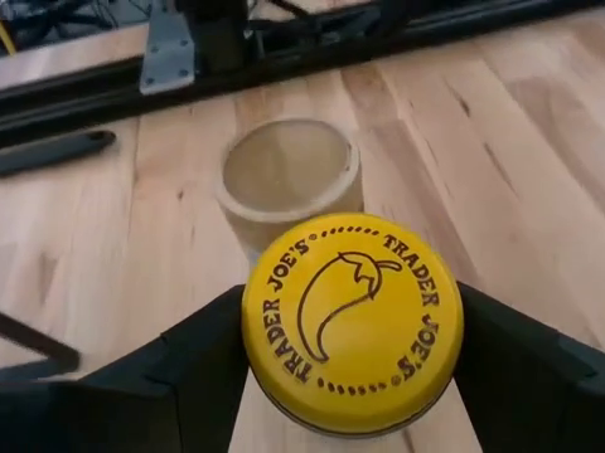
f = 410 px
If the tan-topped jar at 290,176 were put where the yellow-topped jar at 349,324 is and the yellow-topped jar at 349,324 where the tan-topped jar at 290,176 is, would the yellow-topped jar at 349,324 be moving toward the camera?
No
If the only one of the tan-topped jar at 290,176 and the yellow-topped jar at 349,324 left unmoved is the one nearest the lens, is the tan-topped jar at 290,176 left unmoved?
No
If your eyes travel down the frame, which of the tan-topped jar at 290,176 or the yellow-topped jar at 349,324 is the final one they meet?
The yellow-topped jar
